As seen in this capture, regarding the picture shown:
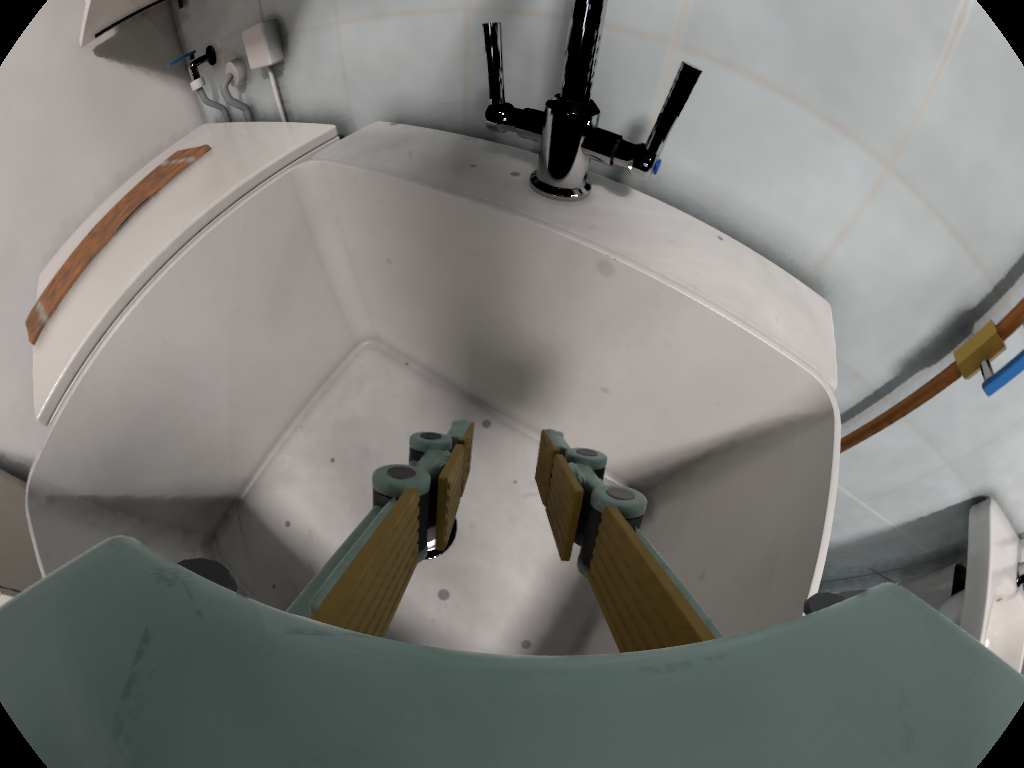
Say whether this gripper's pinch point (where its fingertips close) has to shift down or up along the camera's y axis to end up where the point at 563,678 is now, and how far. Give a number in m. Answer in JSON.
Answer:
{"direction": "up", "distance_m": 0.019}

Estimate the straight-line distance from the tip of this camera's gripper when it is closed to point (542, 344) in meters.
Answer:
0.179

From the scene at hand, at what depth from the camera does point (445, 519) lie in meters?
0.128

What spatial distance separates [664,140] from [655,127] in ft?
0.037

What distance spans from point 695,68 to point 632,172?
0.094 metres

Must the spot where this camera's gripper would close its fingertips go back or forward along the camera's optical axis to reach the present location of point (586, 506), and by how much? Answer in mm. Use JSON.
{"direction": "back", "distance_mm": 57}

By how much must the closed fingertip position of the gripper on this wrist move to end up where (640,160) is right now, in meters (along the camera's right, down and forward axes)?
(0.095, -0.202, 0.018)

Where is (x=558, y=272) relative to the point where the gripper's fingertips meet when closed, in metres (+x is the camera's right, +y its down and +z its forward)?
(0.040, -0.131, 0.078)

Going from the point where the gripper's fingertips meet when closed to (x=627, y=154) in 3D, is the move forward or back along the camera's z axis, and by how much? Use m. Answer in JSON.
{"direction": "forward", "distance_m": 0.021}

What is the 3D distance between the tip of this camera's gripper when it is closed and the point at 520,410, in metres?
0.280

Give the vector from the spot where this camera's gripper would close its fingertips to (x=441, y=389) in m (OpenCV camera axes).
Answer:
(-0.100, -0.036, 0.330)

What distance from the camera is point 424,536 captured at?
0.397ft

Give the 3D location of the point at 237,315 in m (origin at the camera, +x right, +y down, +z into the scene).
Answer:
(-0.309, -0.077, 0.322)

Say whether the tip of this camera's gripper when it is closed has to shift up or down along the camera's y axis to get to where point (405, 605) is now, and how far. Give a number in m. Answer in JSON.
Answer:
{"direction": "down", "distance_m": 0.230}

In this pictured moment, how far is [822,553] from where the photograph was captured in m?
0.141

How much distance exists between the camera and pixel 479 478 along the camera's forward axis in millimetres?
466

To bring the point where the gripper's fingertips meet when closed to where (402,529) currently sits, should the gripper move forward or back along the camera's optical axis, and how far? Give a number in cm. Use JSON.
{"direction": "back", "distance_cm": 9.8}

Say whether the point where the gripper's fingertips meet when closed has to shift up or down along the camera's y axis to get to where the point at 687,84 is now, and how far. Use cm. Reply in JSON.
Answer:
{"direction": "up", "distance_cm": 23.2}

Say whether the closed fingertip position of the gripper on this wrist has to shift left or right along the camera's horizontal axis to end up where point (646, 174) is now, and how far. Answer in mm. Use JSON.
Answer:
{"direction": "right", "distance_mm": 100}
